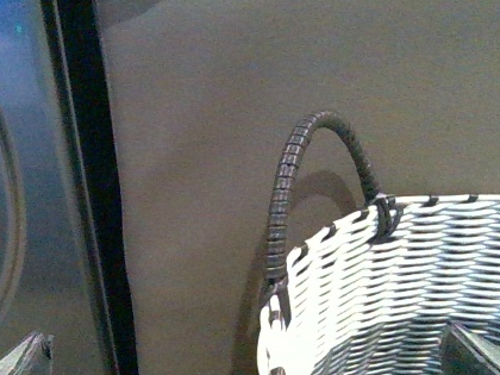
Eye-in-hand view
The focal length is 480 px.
left/right distance from the fingertips to the white woven basket at pixel [407, 298]
Roughly is fine.
142 millimeters to the right
For this image, determine the depth of the white woven basket at pixel [407, 298]. Roughly is fine.
333 millimeters
